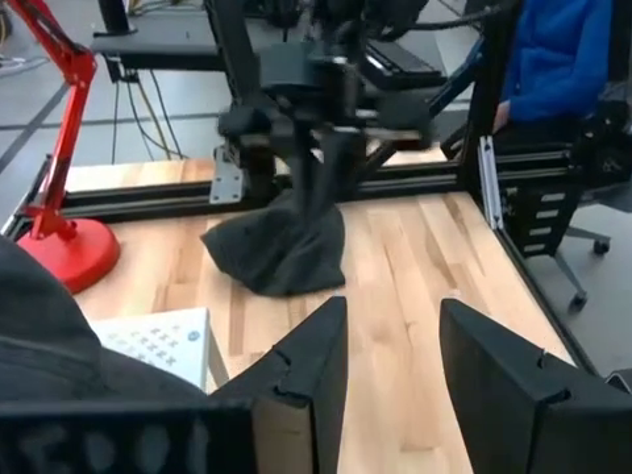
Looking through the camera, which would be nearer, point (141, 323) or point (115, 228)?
point (141, 323)

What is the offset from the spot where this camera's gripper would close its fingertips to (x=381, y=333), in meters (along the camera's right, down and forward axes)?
(0.060, 0.100, 0.415)

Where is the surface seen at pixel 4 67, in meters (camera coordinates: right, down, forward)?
(-2.323, -1.269, 3.440)

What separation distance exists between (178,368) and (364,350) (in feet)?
0.793

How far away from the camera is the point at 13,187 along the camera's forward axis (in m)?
2.292

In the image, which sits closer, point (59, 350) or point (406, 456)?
point (59, 350)

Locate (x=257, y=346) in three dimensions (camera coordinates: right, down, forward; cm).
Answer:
(-6.9, 13.2, 52.0)

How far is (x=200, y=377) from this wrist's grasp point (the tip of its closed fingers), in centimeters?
25.5

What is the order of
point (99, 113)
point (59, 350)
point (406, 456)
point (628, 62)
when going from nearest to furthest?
point (59, 350) → point (406, 456) → point (628, 62) → point (99, 113)

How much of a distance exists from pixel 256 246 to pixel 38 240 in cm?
31.1

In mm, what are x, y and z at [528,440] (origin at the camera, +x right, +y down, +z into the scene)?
(32, 30, 60)

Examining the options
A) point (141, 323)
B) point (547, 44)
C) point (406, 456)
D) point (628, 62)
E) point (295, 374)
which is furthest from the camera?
point (547, 44)

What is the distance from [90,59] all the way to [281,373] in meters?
0.696

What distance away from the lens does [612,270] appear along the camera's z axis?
1641mm

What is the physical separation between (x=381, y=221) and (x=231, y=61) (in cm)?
31.9

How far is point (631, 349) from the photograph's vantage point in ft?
4.487

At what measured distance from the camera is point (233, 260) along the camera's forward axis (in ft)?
1.905

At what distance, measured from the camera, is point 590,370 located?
46.1 cm

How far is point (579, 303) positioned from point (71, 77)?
167.7 centimetres

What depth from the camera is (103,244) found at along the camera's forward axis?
25.03 inches

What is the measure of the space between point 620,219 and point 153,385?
2230 millimetres

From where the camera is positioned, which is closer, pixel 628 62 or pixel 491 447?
pixel 491 447

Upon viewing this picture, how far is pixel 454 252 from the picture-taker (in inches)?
24.57

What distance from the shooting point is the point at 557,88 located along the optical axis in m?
1.218

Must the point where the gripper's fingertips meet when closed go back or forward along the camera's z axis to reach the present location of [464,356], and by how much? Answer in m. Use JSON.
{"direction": "back", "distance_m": 0.023}

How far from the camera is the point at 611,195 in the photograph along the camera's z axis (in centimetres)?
123.5

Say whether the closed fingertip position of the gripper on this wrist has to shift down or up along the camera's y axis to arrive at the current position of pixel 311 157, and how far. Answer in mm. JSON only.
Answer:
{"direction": "up", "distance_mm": 87}
